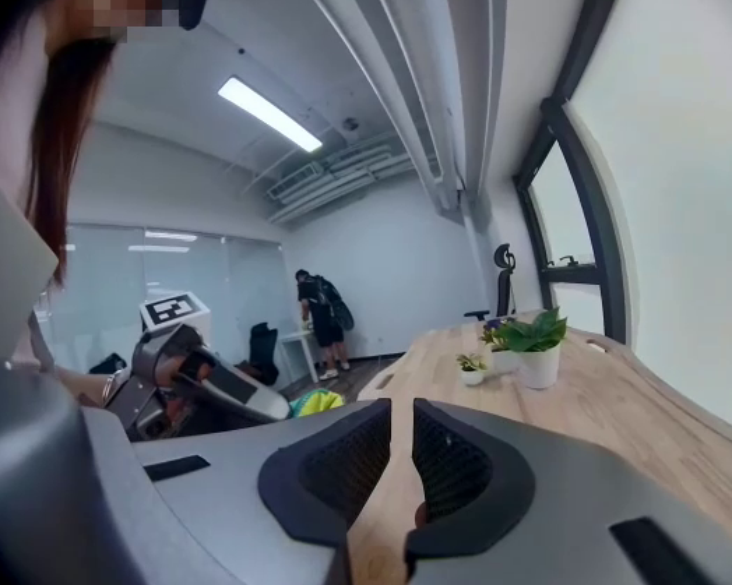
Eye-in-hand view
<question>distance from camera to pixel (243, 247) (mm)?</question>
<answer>Close to 3170 mm.</answer>
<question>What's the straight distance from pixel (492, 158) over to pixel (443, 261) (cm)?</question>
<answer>About 170.9 cm.</answer>
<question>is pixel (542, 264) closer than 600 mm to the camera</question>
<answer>No</answer>
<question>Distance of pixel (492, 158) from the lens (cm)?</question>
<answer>About 117.7 cm.</answer>
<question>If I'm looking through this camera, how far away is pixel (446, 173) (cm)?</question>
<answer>About 175.0 cm.</answer>
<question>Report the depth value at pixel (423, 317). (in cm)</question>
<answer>294.5 cm, roughly.</answer>
